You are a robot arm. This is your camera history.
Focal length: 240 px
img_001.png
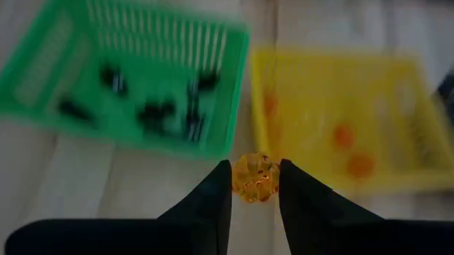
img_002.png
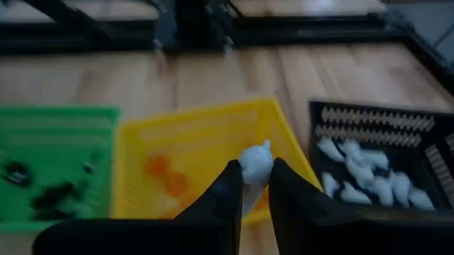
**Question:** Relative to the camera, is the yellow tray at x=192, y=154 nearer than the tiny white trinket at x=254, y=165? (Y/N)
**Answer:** N.

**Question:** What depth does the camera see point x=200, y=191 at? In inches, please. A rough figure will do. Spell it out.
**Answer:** Nine inches.

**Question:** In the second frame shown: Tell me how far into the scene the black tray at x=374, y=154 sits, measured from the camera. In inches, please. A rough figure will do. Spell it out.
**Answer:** Ten inches.

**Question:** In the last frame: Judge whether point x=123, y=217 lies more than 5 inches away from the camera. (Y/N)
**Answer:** Y.

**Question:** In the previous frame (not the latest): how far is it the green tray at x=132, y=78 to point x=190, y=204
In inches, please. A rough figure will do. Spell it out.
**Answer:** Seven inches.

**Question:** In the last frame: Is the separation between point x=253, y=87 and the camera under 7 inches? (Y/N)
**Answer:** N.

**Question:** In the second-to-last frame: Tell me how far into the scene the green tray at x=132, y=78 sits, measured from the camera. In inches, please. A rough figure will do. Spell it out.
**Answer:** Nine inches.

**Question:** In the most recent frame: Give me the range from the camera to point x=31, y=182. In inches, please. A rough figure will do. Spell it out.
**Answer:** Nine inches.

